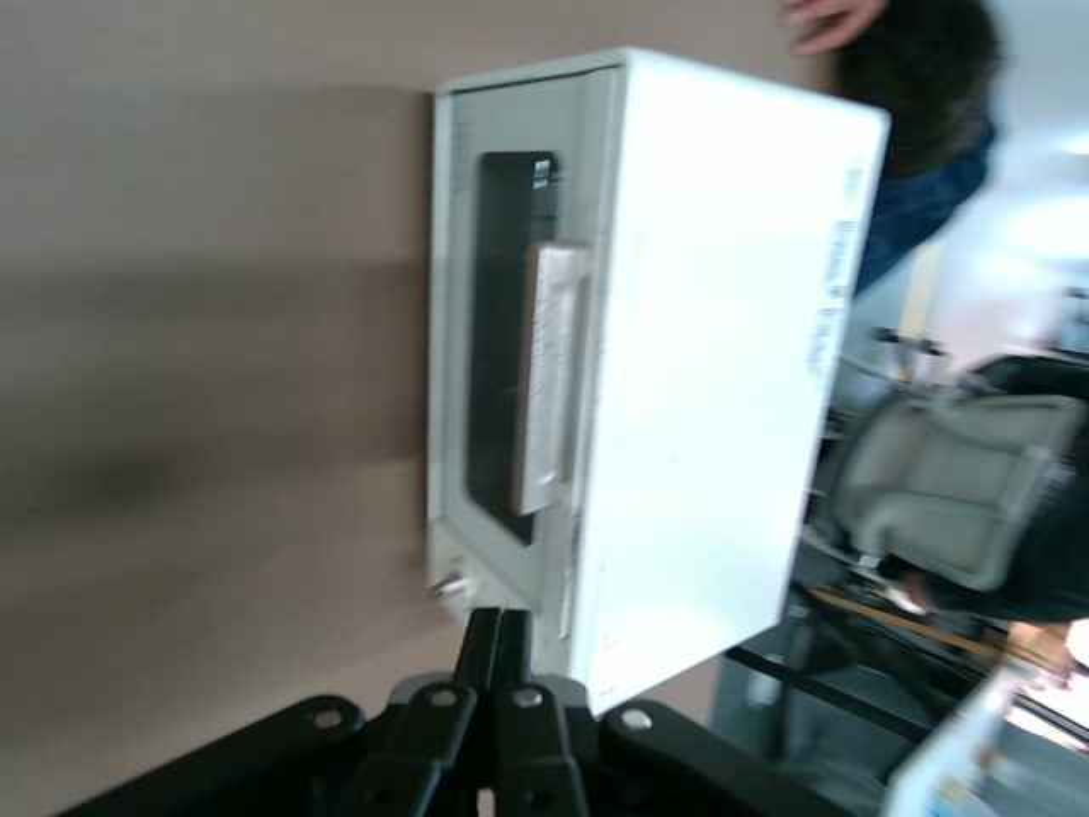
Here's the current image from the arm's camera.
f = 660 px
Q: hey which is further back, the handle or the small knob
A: The small knob
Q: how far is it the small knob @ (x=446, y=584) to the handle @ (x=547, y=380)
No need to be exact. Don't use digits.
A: Twenty-one centimetres
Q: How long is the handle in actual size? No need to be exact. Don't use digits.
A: Thirteen centimetres
